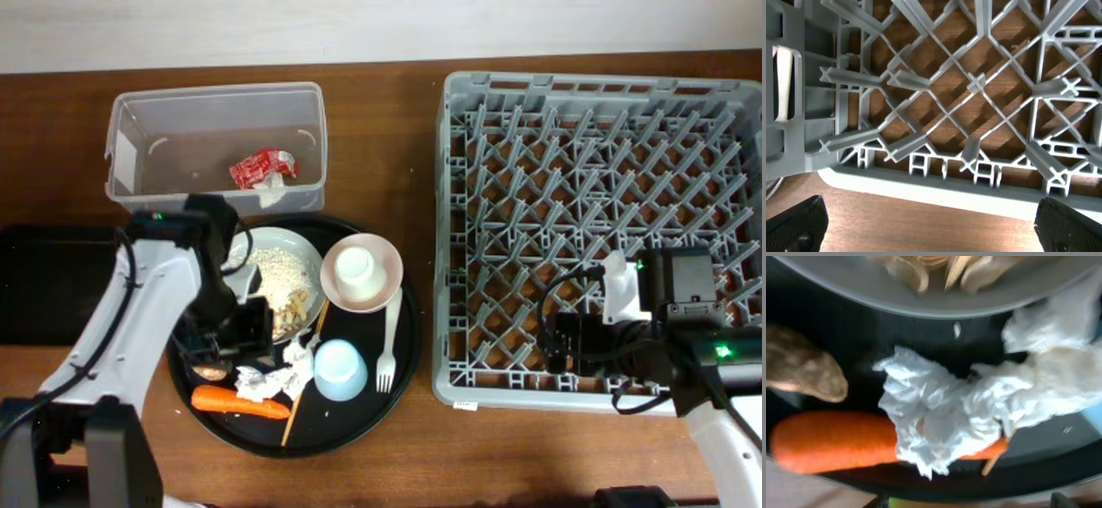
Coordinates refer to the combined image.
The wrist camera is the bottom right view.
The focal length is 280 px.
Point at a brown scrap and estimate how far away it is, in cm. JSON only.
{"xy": [774, 357], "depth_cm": 11.7}
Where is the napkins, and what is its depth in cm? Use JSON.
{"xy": [954, 400], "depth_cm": 15.5}
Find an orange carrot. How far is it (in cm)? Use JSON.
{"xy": [825, 442], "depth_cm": 14.1}
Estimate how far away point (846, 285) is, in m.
0.11
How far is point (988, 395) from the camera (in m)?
0.15
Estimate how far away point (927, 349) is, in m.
0.15
